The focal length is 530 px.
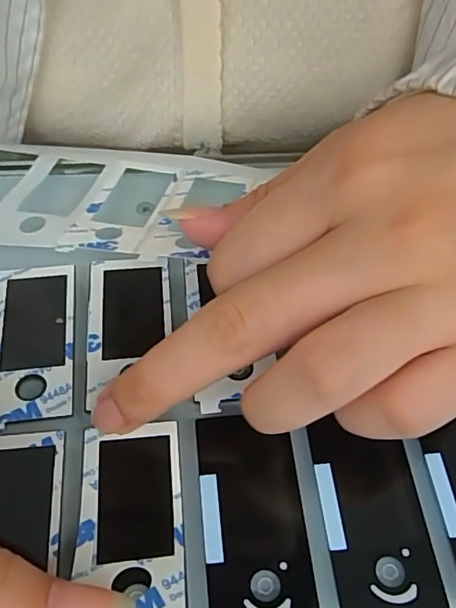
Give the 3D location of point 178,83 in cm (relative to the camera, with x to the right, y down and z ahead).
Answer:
(-2.1, -9.2, 24.0)

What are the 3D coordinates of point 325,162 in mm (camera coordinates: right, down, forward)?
(23, -33, 132)

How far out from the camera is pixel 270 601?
12.3cm

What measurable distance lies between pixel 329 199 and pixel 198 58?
0.131m

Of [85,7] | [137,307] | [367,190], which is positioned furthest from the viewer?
[85,7]

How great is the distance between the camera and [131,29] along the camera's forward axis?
0.223m

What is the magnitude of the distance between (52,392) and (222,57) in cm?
15.5

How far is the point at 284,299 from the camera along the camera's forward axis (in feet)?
0.410

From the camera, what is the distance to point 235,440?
0.149 m

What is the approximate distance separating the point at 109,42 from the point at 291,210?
13.1 cm

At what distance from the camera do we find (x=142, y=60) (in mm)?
230

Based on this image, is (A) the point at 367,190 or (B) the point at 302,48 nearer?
(A) the point at 367,190

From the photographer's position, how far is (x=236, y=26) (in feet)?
0.744

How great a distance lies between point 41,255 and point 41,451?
7.4 centimetres

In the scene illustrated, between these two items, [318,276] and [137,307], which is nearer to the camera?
[318,276]

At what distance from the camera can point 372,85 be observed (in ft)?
0.789

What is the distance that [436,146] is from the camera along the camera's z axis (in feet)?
0.425

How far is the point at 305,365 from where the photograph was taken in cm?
10.8

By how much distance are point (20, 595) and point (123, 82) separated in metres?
0.201

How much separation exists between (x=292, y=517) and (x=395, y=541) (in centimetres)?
2.8

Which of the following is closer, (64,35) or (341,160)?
(341,160)

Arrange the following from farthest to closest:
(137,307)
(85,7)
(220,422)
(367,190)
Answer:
(85,7)
(137,307)
(220,422)
(367,190)

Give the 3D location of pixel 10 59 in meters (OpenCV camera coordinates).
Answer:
(-0.082, -0.091, 0.217)
